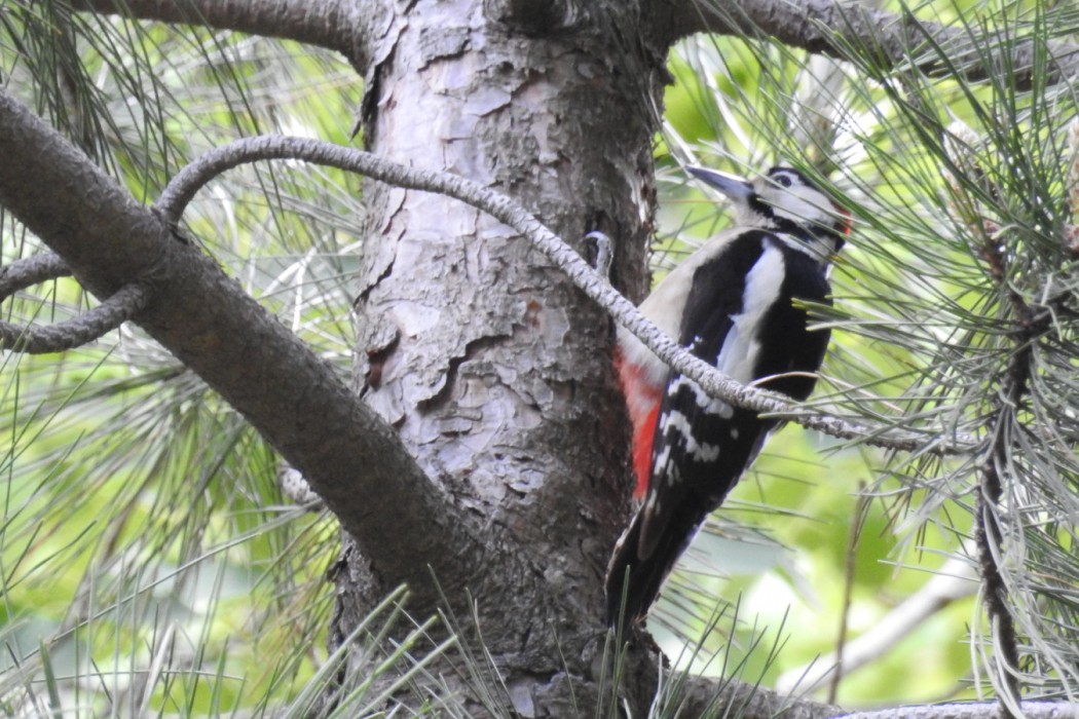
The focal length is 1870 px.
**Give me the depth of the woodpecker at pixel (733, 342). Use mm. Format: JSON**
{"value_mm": 851}

